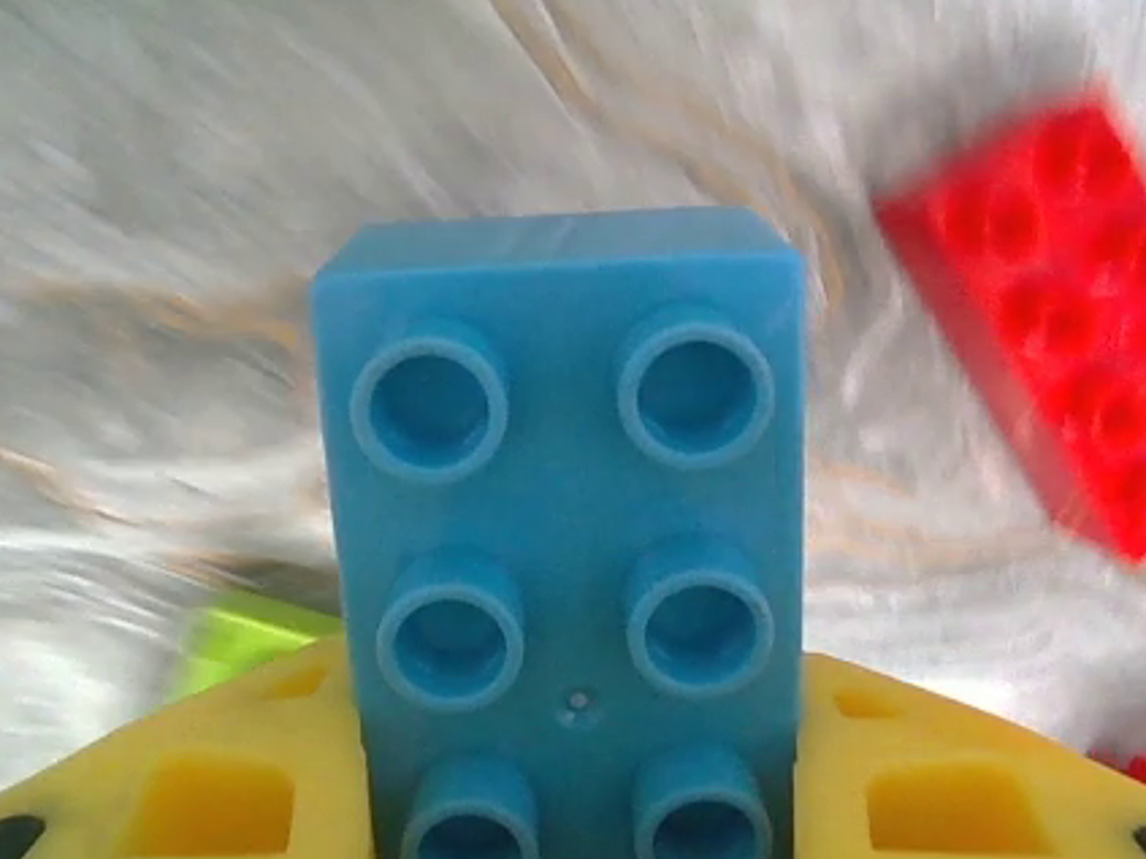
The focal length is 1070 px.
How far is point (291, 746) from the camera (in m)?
0.071
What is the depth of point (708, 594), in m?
0.068
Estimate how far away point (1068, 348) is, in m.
0.151
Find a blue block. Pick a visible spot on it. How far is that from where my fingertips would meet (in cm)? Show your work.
Where the fingertips would meet: at (583, 716), depth ≈ 9.3 cm
Blue block: at (564, 396), depth ≈ 6.5 cm
Ahead = object depth − fingertip depth = 6.5 − 9.3 = -2.8 cm
Right of the fingertips ≈ -0.2 cm
Down from the fingertips ≈ -3.0 cm
Straight-line distance = √(ahead² + right² + down²) = √((-2.8)² + (-0.2)² + (-3.0)²) = 4.1 cm
